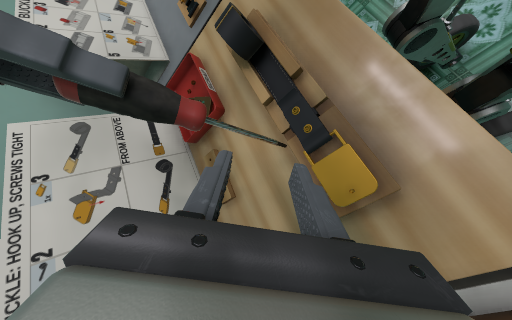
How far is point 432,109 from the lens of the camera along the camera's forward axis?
20.6cm

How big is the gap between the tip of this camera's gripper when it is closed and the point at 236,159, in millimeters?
220

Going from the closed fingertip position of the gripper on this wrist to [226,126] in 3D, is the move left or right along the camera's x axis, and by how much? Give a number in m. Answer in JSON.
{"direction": "left", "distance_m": 0.034}

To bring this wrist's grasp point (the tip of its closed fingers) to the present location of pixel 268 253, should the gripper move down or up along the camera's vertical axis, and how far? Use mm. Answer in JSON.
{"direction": "down", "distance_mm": 22}

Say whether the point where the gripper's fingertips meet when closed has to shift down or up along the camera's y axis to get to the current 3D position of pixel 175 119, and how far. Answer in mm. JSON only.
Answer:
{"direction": "up", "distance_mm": 40}

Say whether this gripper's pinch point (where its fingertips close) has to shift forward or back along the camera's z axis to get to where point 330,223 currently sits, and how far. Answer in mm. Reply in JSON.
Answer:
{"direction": "back", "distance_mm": 60}

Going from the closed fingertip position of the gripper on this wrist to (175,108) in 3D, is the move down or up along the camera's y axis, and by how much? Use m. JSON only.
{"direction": "up", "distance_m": 0.048}

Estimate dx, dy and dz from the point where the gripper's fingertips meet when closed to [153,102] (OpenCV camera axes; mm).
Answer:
(-82, -50, -11)

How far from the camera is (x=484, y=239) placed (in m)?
0.180

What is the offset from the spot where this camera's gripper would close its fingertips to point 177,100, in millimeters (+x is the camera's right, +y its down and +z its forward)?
(-70, -56, 2)

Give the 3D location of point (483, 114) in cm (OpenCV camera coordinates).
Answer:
(46.1, -9.2, 37.8)

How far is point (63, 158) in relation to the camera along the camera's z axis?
13.99 inches

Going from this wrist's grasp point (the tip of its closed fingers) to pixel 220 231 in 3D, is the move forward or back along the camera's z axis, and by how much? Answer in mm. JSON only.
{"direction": "back", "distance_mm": 92}

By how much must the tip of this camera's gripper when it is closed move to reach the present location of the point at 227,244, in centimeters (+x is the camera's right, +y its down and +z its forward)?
(-1.3, 1.9, -9.6)

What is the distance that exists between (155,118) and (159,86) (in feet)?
0.084

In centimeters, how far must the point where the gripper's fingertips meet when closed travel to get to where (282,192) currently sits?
16.6

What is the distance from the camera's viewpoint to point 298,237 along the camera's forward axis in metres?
0.064

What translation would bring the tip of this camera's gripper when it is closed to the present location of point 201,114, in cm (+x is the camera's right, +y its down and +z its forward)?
(-5.2, -4.6, 1.0)

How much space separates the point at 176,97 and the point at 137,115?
3.3 centimetres

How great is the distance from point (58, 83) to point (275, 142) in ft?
0.588
